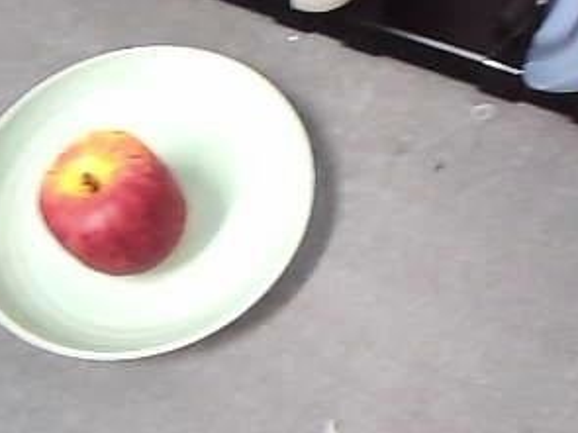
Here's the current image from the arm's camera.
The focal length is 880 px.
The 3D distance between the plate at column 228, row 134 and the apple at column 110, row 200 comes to 10.8cm.
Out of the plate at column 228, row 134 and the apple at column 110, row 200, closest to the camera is the apple.
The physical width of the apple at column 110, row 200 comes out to 7.4cm.
